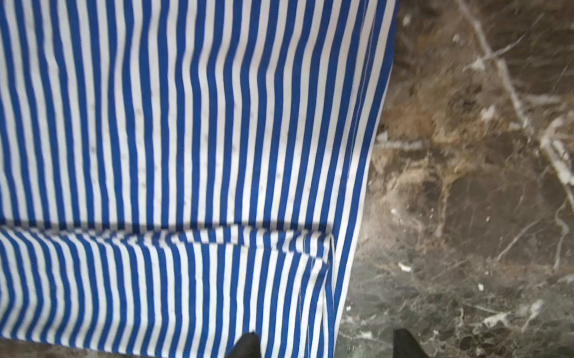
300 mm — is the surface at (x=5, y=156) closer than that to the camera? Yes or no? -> Yes
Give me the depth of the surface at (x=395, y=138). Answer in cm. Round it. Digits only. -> 16
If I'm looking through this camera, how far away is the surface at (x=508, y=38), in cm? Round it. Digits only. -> 14
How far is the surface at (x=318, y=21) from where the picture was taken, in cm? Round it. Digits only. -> 15
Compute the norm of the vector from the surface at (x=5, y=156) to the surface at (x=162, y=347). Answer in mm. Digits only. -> 152
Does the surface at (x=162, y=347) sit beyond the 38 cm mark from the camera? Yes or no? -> No
